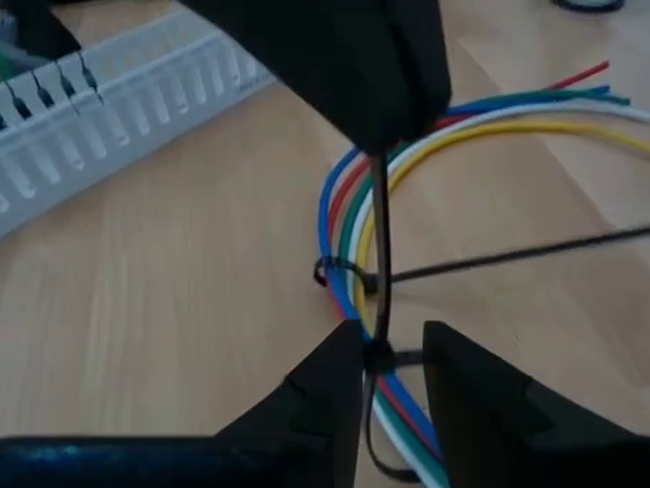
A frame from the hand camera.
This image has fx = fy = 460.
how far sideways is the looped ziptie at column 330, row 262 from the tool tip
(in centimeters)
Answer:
2.3cm left.
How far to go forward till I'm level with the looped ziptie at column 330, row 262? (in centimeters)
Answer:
Roughly 10.6cm.
